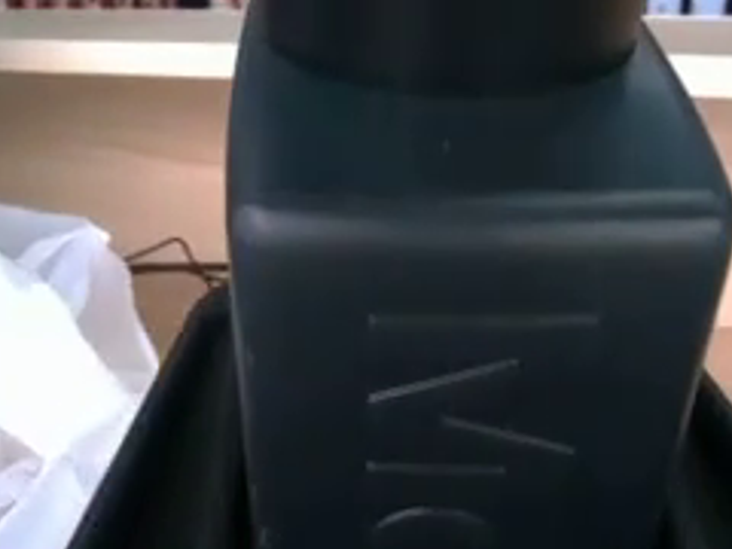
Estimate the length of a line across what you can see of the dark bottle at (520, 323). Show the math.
Real size ≈ 3.2 cm
Endpoints: (236, 323), (712, 323)
Size in the image = 712 − 236 = 476 px
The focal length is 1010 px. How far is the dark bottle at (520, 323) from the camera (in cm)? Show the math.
Depth = focal length × real size ÷ size in the image = 1010 × 3.2 ÷ 476 = 6.8 cm
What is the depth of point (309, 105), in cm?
7.1
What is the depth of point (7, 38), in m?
0.579
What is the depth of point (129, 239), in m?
0.707
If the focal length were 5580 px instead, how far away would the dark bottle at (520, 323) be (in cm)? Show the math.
Depth = focal length × real size ÷ size in the image = 5580 × 3.2 ÷ 476 = 37.5 cm
